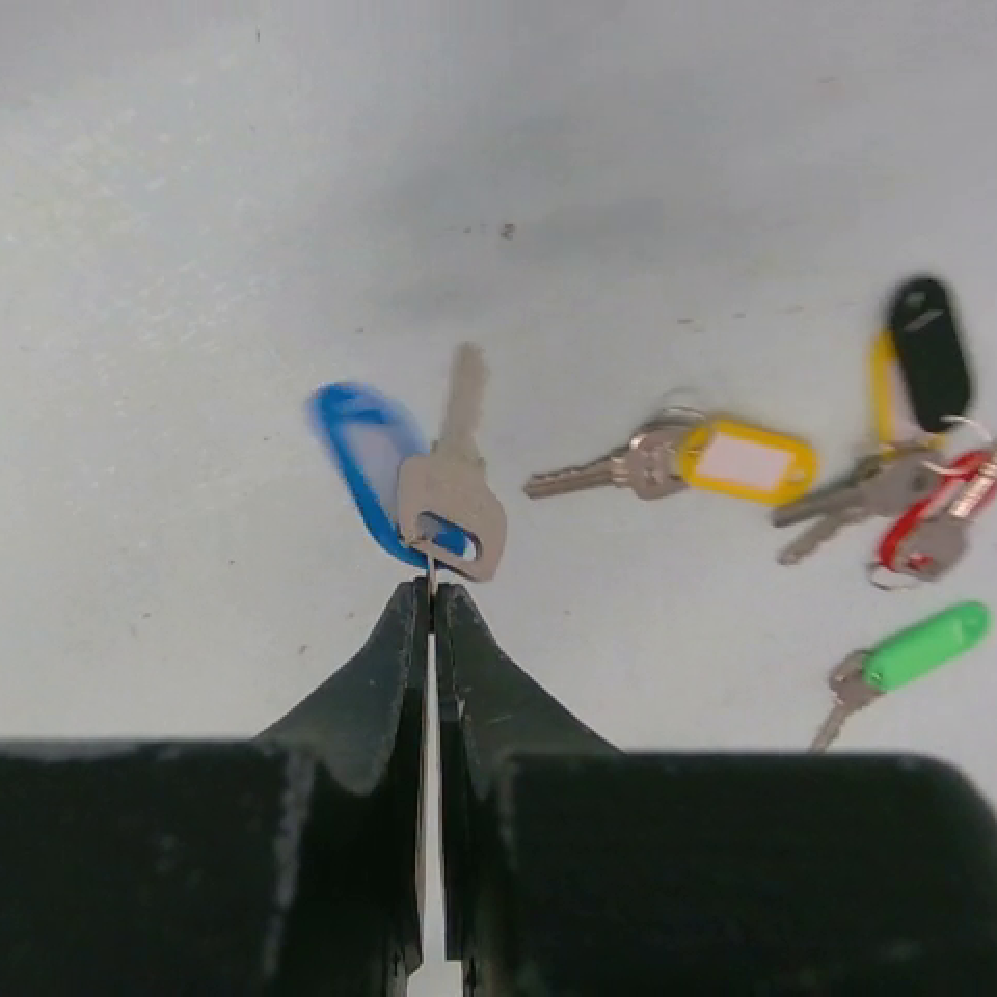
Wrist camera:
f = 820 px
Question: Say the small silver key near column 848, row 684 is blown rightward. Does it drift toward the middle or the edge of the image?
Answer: the edge

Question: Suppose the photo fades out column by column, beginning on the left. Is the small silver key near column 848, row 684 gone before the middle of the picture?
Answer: no

